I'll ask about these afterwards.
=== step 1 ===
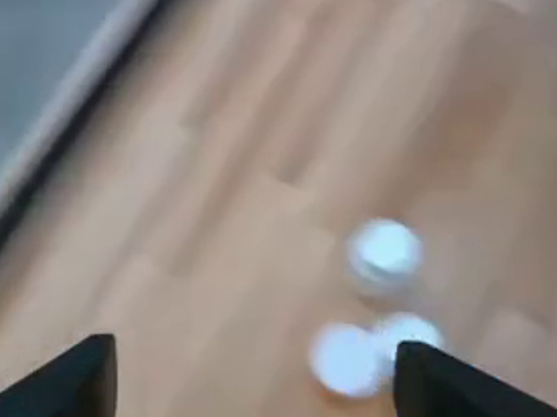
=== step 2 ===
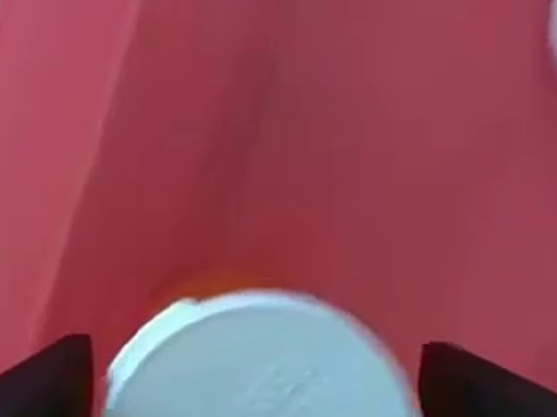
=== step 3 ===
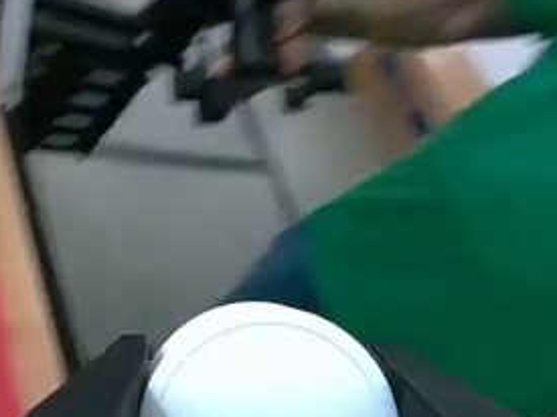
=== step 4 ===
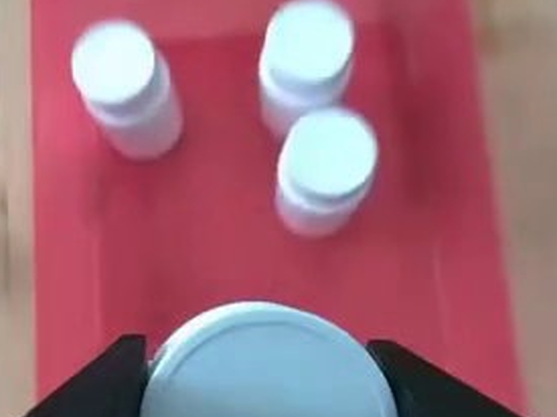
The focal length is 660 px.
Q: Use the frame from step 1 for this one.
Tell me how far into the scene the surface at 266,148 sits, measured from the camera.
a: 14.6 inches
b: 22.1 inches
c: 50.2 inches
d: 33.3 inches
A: b
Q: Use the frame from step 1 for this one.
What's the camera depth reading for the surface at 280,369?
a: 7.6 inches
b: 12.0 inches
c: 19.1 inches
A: c
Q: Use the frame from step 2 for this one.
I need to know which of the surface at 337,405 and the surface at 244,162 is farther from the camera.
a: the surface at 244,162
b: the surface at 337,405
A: a
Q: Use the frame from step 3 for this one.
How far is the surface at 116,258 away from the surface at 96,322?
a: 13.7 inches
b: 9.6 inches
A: b
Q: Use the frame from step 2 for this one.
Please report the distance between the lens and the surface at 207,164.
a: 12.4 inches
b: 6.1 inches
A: b
